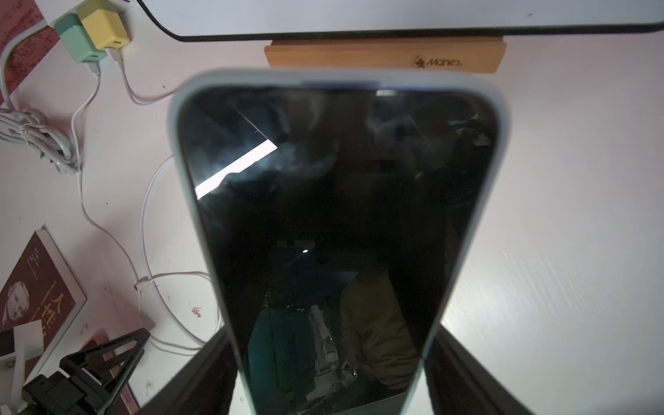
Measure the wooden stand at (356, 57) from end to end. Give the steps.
Physical span: about 19.1 cm
Edge pixels: (266, 59), (504, 54)
Span in the image = sqrt((504 - 266)^2 + (59 - 54)^2) = 238 px
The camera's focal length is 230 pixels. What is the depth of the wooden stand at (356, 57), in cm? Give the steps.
Depth = focal length * physical span / span in the image = 230 * 19.1 / 238 = 18.5 cm
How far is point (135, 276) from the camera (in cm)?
34.5
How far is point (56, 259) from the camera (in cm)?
38.3
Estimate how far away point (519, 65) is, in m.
0.21
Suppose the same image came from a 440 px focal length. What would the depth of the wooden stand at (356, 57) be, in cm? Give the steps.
Depth = focal length * physical span / span in the image = 440 * 19.1 / 238 = 35.3 cm
